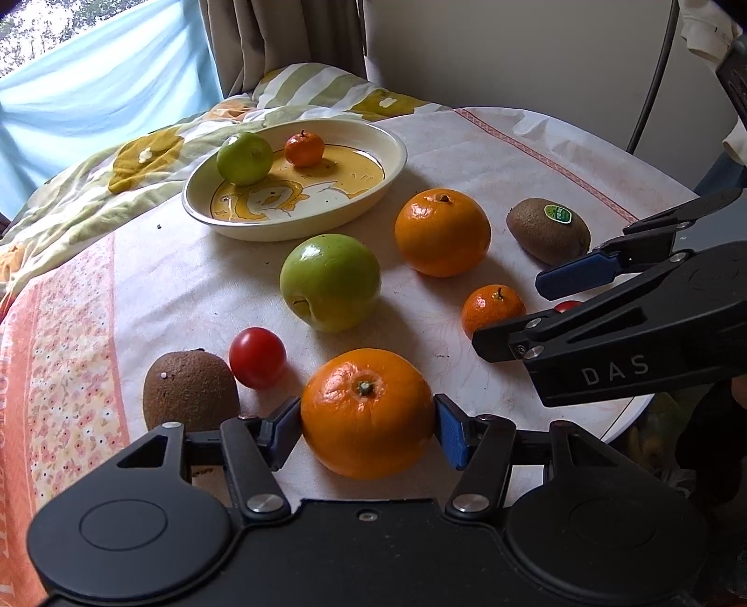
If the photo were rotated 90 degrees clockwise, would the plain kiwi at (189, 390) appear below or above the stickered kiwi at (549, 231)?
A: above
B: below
A
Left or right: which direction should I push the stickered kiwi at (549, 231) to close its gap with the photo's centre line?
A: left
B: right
A
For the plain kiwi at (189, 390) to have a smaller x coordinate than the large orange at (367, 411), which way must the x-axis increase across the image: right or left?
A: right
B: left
A
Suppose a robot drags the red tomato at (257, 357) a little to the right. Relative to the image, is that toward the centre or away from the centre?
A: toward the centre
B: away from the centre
A
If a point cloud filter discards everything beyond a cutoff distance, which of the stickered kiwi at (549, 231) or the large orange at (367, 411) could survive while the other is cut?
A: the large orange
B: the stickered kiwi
A
